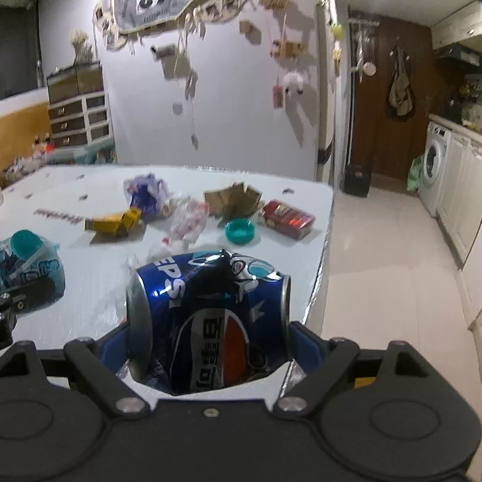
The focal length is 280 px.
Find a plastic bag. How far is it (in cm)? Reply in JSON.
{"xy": [25, 256], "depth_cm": 16.3}
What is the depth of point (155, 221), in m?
0.519
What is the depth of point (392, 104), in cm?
213.7
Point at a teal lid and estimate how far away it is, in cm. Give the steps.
Pixel: (239, 230)
Edges: (225, 231), (254, 231)
Size in the image = 254 - 225 = 29 px
Real size ~ 4.8 cm
Distance from the camera = focal length * real size / size in the image = 280 * 4.8 / 29 = 46.3 cm
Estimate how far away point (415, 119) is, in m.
2.087
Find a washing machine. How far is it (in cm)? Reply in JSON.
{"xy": [431, 180], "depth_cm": 190.7}
